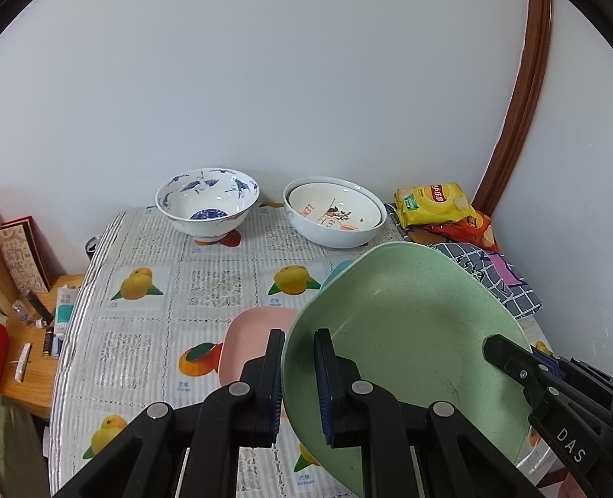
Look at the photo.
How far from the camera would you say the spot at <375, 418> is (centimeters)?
6.1cm
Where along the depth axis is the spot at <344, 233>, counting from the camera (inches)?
16.5in
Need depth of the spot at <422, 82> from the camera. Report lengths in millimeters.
462mm
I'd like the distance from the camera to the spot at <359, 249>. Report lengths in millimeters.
496mm
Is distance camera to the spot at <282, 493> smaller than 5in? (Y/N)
N
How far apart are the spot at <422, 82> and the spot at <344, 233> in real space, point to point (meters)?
0.400m
